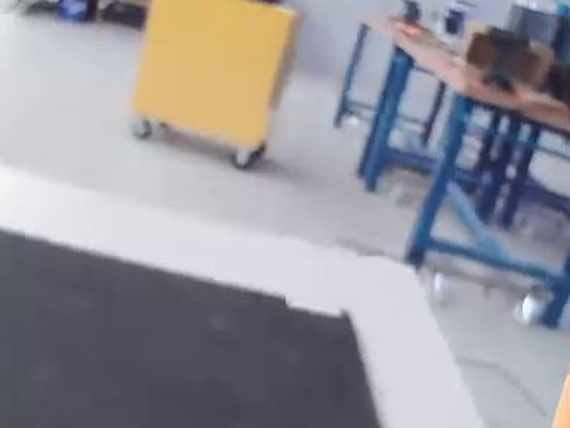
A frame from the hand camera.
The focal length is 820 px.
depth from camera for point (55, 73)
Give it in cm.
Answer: Somewhere near 405.6 centimeters.
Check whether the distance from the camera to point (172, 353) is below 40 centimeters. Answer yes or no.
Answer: No
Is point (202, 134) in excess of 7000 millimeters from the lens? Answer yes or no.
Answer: No
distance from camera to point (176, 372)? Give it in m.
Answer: 0.725 meters.
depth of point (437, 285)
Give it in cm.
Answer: I'd say 302.3 centimeters.
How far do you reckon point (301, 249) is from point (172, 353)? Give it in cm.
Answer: About 38.6 centimeters, straight-line.
